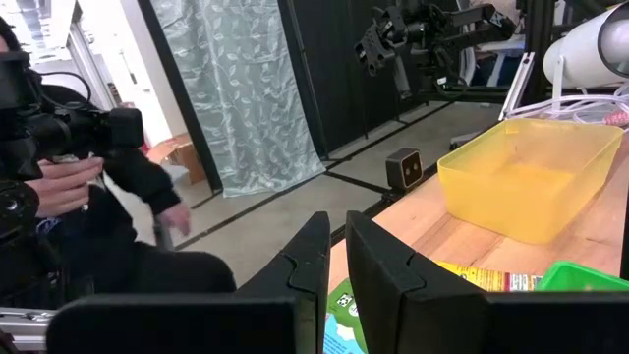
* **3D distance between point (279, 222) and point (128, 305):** 1975 millimeters.
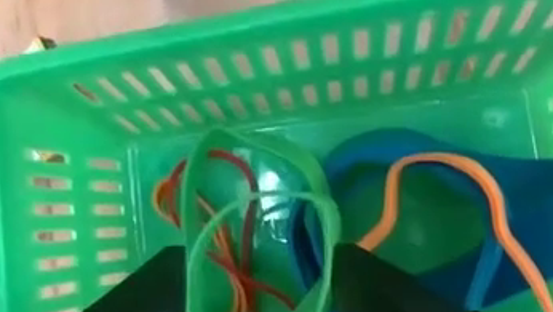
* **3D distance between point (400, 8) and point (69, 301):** 107 millimeters.
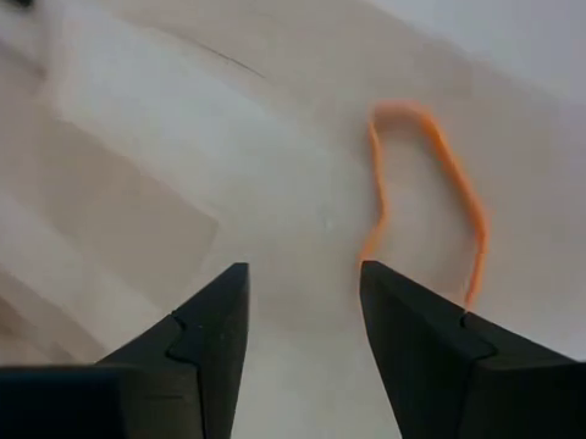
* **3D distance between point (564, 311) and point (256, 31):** 132 millimeters.
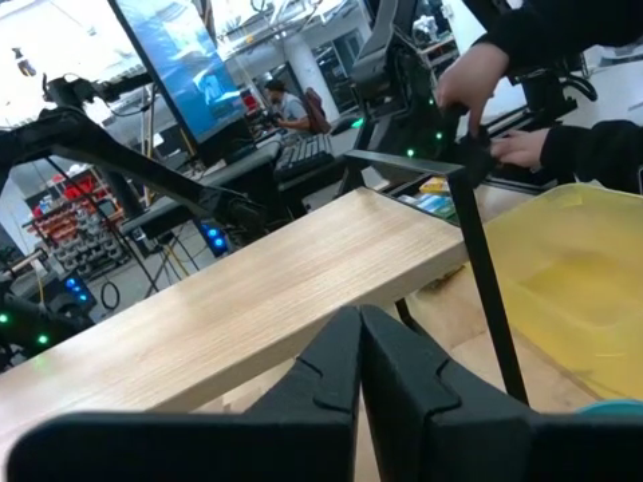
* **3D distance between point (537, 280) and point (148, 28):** 1019 millimeters.
